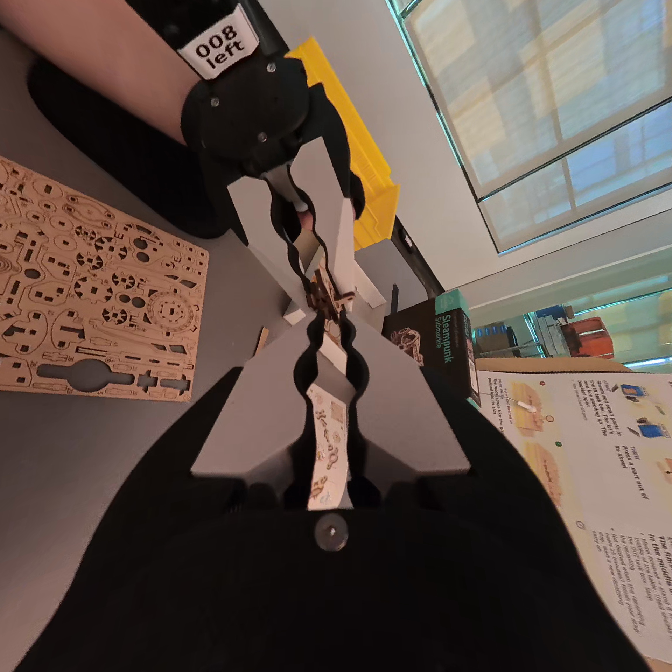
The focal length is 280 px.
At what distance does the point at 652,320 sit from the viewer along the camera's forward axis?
3.547 m

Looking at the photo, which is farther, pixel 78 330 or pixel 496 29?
pixel 496 29

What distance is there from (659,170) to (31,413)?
12.936ft

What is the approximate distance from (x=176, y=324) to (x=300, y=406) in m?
0.235

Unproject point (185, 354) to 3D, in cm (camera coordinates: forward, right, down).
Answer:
(26.5, -14.2, 1.7)

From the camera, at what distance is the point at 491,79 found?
82.93 inches

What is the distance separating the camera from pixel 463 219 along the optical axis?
2.910 meters

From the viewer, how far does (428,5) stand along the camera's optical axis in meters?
1.874

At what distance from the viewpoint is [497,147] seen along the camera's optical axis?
2.434 m

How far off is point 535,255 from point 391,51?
239.8 cm

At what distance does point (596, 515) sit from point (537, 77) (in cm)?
297.4

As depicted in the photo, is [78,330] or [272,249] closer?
[272,249]

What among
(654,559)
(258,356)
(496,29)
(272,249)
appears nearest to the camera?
(258,356)

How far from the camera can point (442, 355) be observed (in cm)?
40.2

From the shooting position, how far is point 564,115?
2.203 m

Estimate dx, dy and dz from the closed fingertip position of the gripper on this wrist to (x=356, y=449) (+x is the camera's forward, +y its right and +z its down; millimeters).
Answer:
(-81, 7, 42)

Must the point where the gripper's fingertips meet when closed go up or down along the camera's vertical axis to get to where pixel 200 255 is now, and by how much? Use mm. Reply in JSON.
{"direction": "up", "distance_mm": 74}

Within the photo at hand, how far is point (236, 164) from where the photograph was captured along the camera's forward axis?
0.572ft

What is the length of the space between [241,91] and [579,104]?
10.431ft

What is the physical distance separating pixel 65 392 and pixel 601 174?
3.689m

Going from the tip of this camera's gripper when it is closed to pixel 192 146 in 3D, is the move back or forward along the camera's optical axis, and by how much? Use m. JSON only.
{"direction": "forward", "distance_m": 0.080}

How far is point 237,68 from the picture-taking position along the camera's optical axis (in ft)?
0.558

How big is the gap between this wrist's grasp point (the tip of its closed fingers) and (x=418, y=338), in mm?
324

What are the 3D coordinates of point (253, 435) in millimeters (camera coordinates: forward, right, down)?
(72, -21, 25)

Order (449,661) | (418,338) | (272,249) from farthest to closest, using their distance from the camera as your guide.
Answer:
1. (418,338)
2. (272,249)
3. (449,661)

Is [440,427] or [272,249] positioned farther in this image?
[272,249]

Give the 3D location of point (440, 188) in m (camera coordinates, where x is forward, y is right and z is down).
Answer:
(2.697, 0.996, -1.415)
